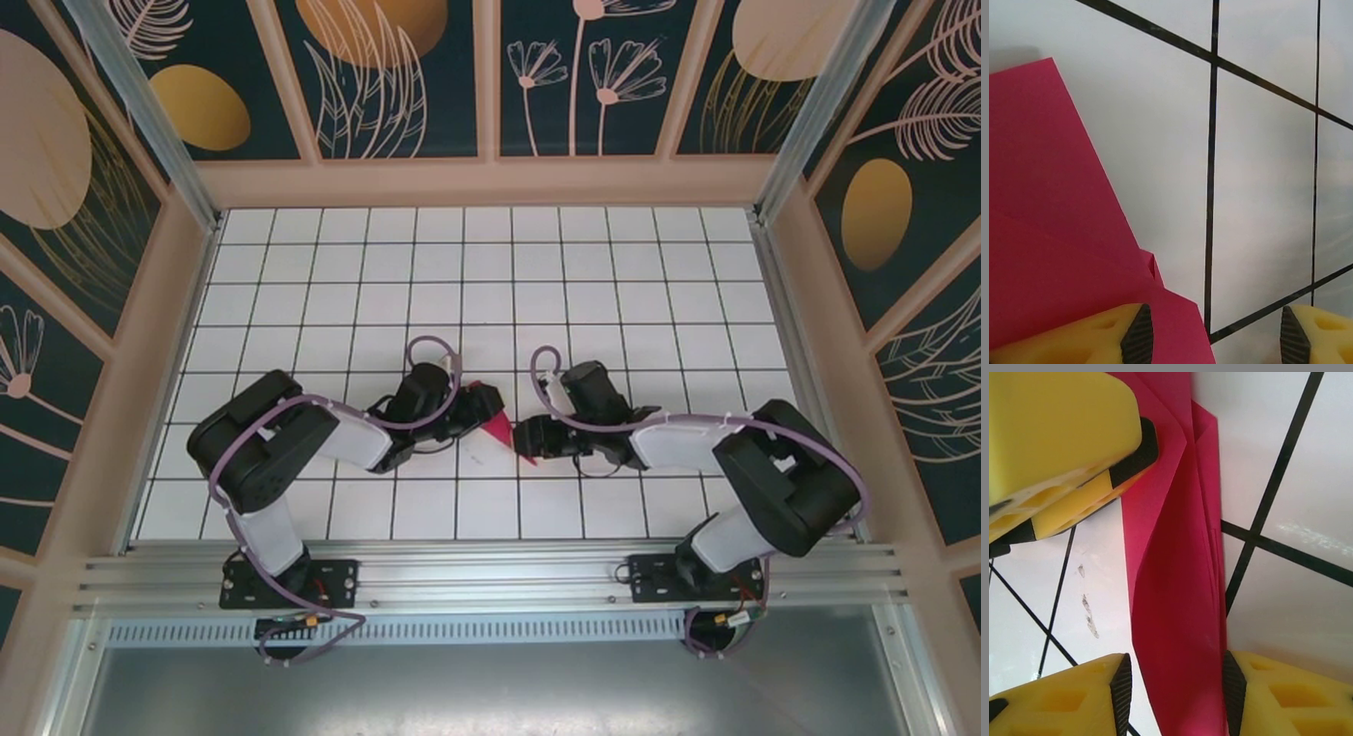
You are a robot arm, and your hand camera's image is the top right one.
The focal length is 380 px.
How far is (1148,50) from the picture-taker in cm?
11.2

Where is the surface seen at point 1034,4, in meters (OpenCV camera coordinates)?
(-0.029, -0.039, 0.086)

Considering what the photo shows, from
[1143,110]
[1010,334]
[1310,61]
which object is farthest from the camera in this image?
[1310,61]

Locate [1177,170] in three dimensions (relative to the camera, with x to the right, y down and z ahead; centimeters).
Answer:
(0.2, -0.4, 12.2)

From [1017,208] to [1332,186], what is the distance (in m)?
0.201

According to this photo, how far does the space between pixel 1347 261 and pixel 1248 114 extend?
0.534ft

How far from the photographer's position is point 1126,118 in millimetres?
106

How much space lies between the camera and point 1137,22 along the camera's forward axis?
108 millimetres

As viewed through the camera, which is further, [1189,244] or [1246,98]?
[1246,98]

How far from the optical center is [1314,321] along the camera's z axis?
3.02 inches

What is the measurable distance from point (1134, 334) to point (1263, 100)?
0.117m

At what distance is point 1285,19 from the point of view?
0.178m

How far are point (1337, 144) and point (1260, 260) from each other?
0.116 m

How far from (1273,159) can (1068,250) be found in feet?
0.368

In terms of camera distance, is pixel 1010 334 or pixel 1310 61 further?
pixel 1310 61

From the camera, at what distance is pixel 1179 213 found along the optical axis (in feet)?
0.402

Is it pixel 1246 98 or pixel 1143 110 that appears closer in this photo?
pixel 1143 110

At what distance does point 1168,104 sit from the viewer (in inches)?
4.65

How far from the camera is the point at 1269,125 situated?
0.167m

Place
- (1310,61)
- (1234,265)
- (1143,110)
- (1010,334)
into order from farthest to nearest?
(1310,61), (1234,265), (1143,110), (1010,334)

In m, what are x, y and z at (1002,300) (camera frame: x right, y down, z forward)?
(-0.031, 0.022, 0.075)

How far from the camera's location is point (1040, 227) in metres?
0.083
